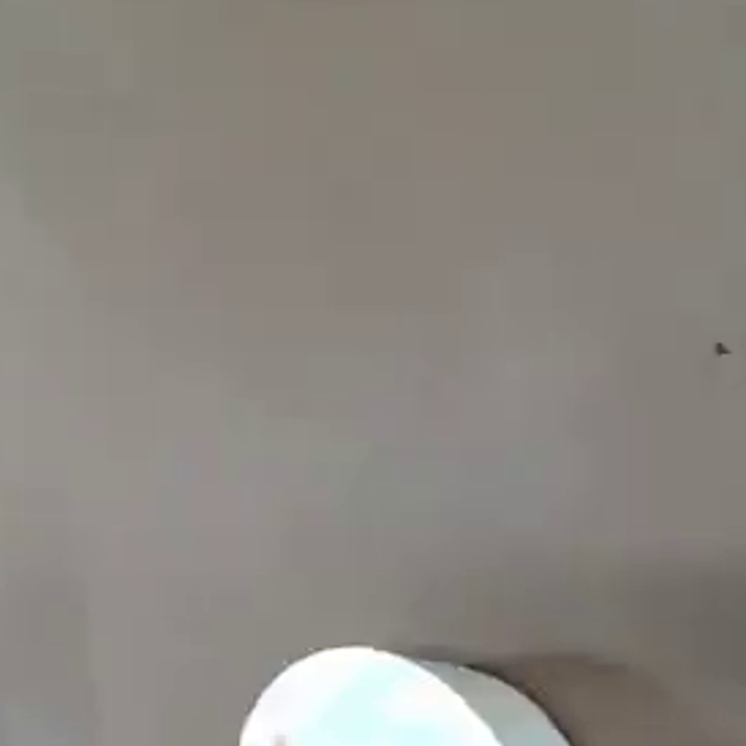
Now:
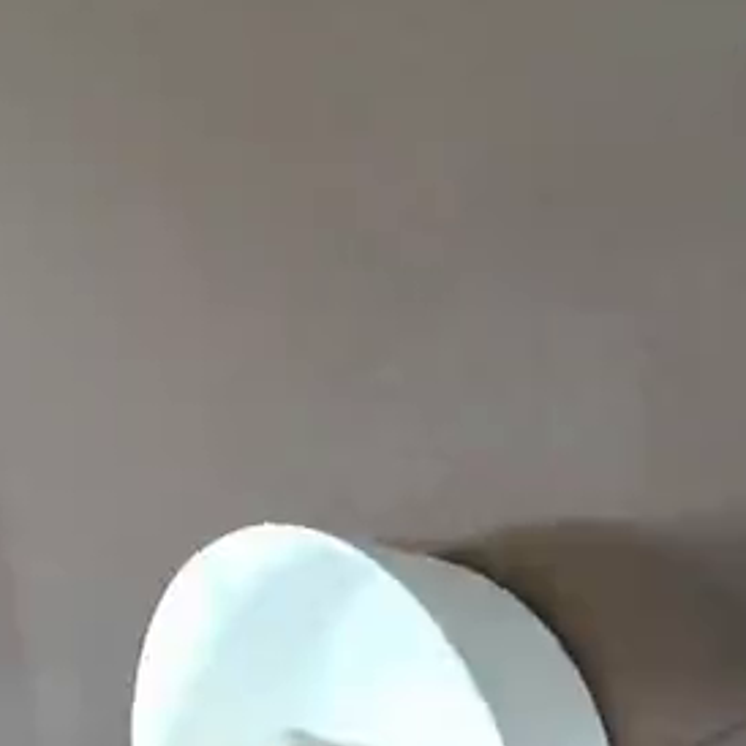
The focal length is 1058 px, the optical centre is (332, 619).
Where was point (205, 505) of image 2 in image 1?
[279, 601]
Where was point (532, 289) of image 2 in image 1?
[560, 485]
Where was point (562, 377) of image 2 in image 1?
[579, 551]
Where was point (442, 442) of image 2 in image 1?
[484, 583]
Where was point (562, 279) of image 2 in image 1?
[583, 482]
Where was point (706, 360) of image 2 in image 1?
[684, 557]
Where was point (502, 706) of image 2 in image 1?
out of view
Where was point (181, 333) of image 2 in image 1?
[266, 464]
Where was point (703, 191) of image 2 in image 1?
[687, 442]
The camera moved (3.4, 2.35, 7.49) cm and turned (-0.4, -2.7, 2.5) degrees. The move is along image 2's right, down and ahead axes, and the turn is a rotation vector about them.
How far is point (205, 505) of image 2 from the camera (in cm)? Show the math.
Same point in image 1: (279, 601)
Lens distortion: small
Corrected for the turn = (279, 601) rotated by (0.4, 2.7, -2.5) degrees = (328, 595)
Shift in x = 328 - 205 = 123 px
Pixels from centre = 328 - 332 = -4 px
Depth = (focal length × move right - pixels from centre × move ahead) / shift = (1058 × 3.4 - (-4) × 7.49) / 123 = (3597.2 - (-29.96)) / 123 = 3627.16 / 123 = 29.5 cm
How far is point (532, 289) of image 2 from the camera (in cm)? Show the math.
Same point in image 1: (560, 485)
Lens distortion: small
Corrected for the turn = (560, 485) rotated by (0.4, 2.7, -2.5) degrees = (607, 465)
Shift in y = 465 - 289 = 176 px
Pixels from centre = 465 - 619 = -154 px
Depth = (focal length × move down - pixels from centre × move ahead) / shift = (1058 × 2.35 - (-154) × 7.49) / 176 = (2486.3 - (-1153.46)) / 176 = 3639.76 / 176 = 20.7 cm
